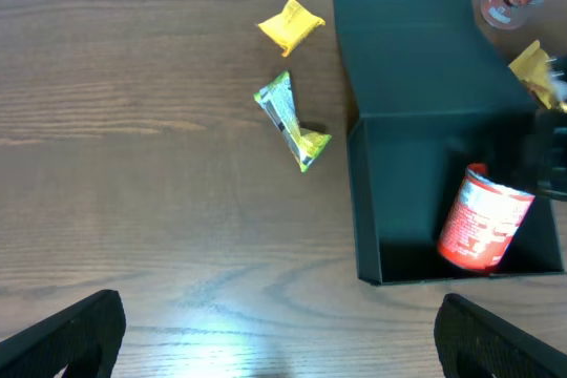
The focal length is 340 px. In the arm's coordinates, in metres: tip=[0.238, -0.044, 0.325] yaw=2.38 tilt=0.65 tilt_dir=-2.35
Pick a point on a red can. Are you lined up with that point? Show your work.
Red can: pixel (490, 206)
Going straight down, the gripper lands at: (272, 268)
Offset right in the image ≈ 0.223 m
Offset up in the image ≈ 0.066 m
Image right, in the arm's axes = (cos(yaw), sin(yaw)) = (cos(2.38), sin(2.38)) = (-0.724, 0.690)
Image up, in the arm's axes = (-sin(yaw), cos(yaw)) = (-0.690, -0.724)
Move = offset right * image right + offset up * image up = 0.223 * (-0.724, 0.690) + 0.066 * (-0.690, -0.724) = (-0.207, 0.106) m
Goal = tip + move = (0.238, -0.044) + (-0.207, 0.106) = (0.031, 0.062) m
Distance to move = sqrt((-0.207)^2 + 0.106^2) = 0.233 m
Lined up (within 0.02 m)? 0.233 >= 0.02, so no
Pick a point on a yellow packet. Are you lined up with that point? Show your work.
Yellow packet: pixel (288, 26)
Going straight down, the gripper lands at: (272, 268)
Offset right in the image ≈ 0.018 m
Offset up in the image ≈ 0.316 m
Image right, in the arm's axes = (cos(yaw), sin(yaw)) = (cos(2.38), sin(2.38)) = (-0.724, 0.690)
Image up, in the arm's axes = (-sin(yaw), cos(yaw)) = (-0.690, -0.724)
Move = offset right * image right + offset up * image up = 0.018 * (-0.724, 0.690) + 0.316 * (-0.690, -0.724) = (-0.231, -0.216) m
Goal = tip + move = (0.238, -0.044) + (-0.231, -0.216) = (0.007, -0.260) m
Distance to move = sqrt((-0.231)^2 + (-0.216)^2) = 0.316 m
Lined up (within 0.02 m)? 0.316 >= 0.02, so no
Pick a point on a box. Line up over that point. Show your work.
Box: pixel (446, 105)
Going straight down, the gripper lands at: (272, 268)
Offset right in the image ≈ 0.191 m
Offset up in the image ≈ 0.179 m
Image right, in the arm's axes = (cos(yaw), sin(yaw)) = (cos(2.38), sin(2.38)) = (-0.724, 0.690)
Image up, in the arm's axes = (-sin(yaw), cos(yaw)) = (-0.690, -0.724)
Move = offset right * image right + offset up * image up = 0.191 * (-0.724, 0.690) + 0.179 * (-0.690, -0.724) = (-0.262, 0.002) m
Goal = tip + move = (0.238, -0.044) + (-0.262, 0.002) = (-0.024, -0.042) m
Distance to move = sqrt((-0.262)^2 + 0.002^2) = 0.262 m
Lined up to begin with (within 0.02 m)? 0.262 >= 0.02, so no
